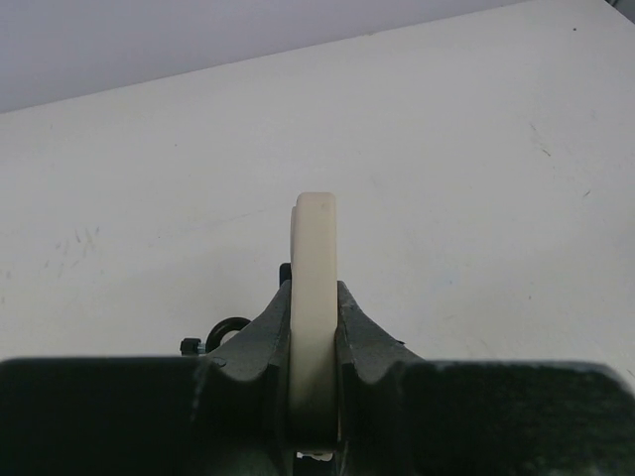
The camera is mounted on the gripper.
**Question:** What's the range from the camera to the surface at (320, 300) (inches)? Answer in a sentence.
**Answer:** The scene depth at the surface at (320, 300) is 4.0 in.

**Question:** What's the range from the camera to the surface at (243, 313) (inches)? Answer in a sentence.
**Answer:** The scene depth at the surface at (243, 313) is 14.5 in.

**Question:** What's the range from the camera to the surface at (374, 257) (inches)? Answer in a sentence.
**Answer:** The scene depth at the surface at (374, 257) is 15.6 in.

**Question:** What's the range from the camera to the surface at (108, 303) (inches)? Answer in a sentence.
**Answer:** The scene depth at the surface at (108, 303) is 14.7 in.

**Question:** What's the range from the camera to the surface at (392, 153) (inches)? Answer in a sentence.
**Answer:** The scene depth at the surface at (392, 153) is 18.2 in.

